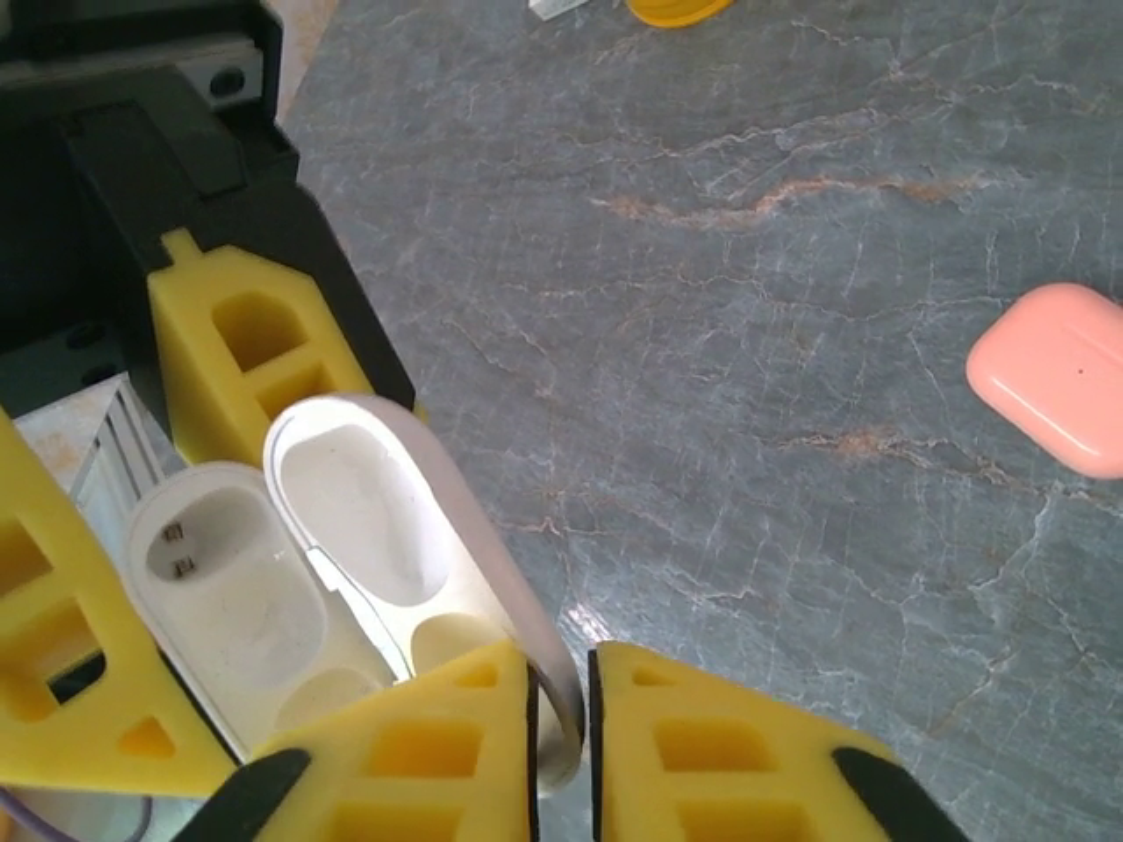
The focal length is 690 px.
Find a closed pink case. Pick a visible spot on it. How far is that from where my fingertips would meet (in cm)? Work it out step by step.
Where the fingertips would meet: pixel (571, 673), depth ≈ 9.3 cm
Closed pink case: pixel (1053, 374), depth ≈ 20.9 cm
Forward = object depth − fingertip depth = 20.9 − 9.3 = 11.6 cm
Right of the fingertips ≈ 14.9 cm
Down from the fingertips ≈ -4.8 cm
Straight-line distance = √(forward² + right² + down²) = √(11.6² + 14.9² + (-4.8)²) = 19.5 cm
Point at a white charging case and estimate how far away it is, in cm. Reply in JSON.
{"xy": [230, 606], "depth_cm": 8.7}
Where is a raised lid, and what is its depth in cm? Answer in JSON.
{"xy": [360, 481], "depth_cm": 9.0}
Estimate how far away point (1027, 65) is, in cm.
24.5
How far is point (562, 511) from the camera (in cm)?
33.7
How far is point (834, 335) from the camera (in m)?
0.27
